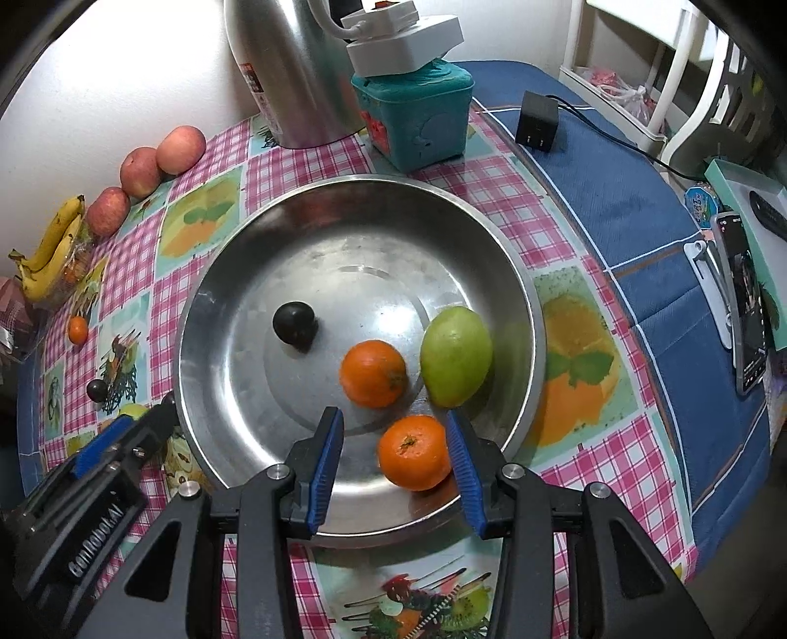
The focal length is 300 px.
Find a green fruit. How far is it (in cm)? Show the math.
Position in the image: (457, 342)
Edge pixels: (420, 357), (492, 357)
Apparent size = 492 - 420 = 72 px
Physical size ≈ 3.8 cm
Depth = focal length · physical size / apparent size = 300 · 3.8 / 72 = 15.8 cm
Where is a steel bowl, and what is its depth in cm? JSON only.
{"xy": [378, 253], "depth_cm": 20.8}
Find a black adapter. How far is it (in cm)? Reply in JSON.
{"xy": [536, 127], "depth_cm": 20.6}
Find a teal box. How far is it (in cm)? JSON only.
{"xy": [413, 114], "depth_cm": 17.3}
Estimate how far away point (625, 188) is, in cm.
20.7
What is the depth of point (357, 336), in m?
0.19
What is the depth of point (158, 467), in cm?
18.1
